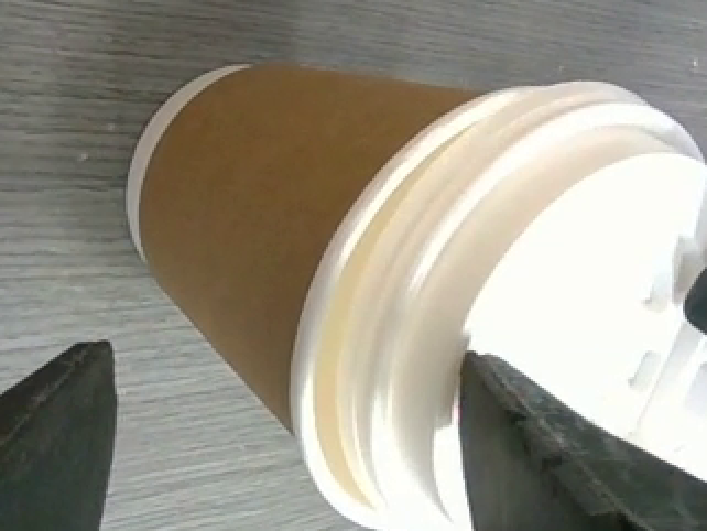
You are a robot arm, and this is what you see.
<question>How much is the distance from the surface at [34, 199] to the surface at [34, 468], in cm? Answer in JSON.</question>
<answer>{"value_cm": 12.0}</answer>
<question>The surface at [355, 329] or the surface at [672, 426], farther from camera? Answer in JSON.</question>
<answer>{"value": "surface at [672, 426]"}</answer>
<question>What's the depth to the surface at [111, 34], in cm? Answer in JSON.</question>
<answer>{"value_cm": 20.9}</answer>
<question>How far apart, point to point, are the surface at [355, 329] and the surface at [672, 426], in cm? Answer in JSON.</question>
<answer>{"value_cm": 8.5}</answer>
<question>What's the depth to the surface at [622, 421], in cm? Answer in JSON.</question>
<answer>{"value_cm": 18.5}</answer>
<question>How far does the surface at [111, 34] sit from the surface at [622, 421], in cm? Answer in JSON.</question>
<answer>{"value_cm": 13.5}</answer>
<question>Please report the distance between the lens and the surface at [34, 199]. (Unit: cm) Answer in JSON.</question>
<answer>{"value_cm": 21.0}</answer>
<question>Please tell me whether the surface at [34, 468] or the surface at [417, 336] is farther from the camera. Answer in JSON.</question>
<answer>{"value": "surface at [417, 336]"}</answer>
